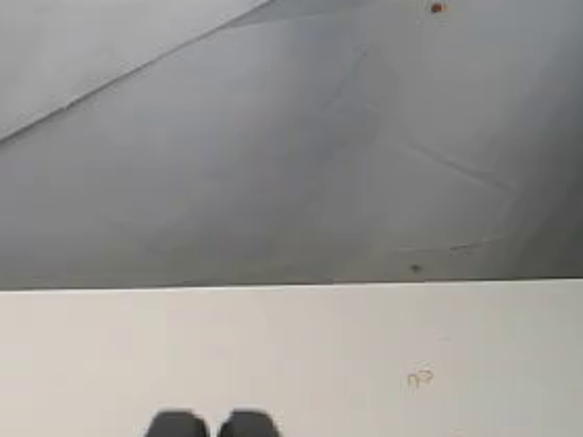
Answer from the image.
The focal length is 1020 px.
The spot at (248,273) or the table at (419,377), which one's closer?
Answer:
table at (419,377)
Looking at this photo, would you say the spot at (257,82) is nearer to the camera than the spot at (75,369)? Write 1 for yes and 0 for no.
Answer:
0
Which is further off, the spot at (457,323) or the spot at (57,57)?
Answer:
spot at (57,57)
